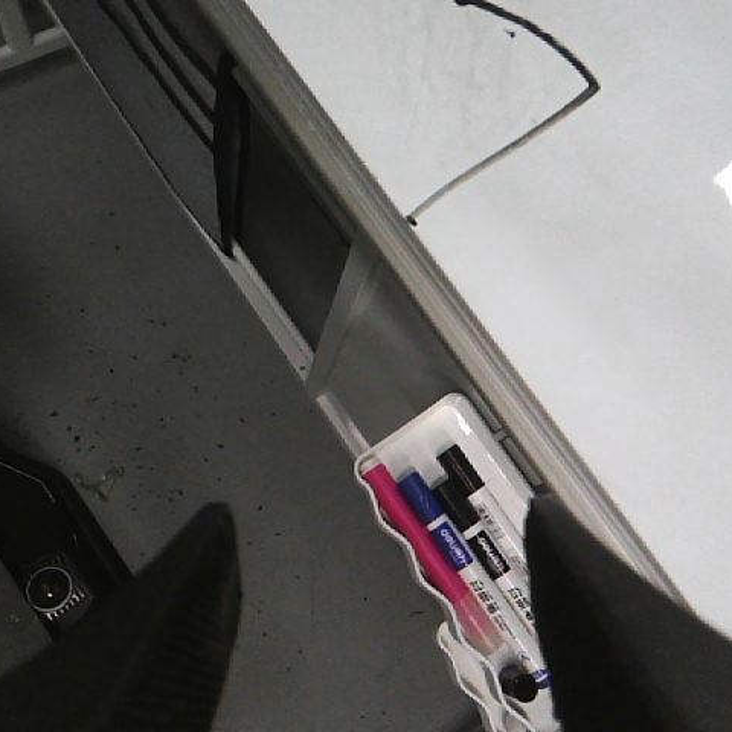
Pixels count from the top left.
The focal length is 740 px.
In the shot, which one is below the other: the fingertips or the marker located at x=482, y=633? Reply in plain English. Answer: The marker located at x=482, y=633 appears below the fingertips in the shot.
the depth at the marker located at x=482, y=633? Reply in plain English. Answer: Close to 43.9 centimetres.
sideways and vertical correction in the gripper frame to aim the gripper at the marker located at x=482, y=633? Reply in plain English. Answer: Aligning the claw with the marker located at x=482, y=633 in the tool frame takes 5.8 centimetres to the right and 23.9 centimetres down.
